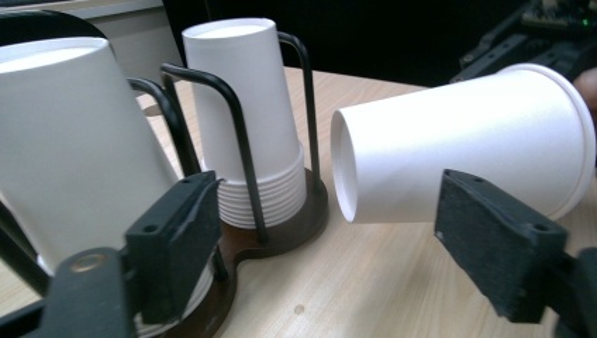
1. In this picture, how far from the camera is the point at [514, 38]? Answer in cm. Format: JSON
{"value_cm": 17.7}
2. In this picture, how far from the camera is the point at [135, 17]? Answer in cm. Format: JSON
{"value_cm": 142.2}
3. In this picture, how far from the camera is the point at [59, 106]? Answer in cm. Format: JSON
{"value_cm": 10.3}
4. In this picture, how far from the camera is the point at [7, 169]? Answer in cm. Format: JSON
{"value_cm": 10.6}
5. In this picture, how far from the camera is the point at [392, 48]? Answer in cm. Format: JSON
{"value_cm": 104.9}
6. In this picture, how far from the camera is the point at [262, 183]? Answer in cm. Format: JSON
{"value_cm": 20.3}
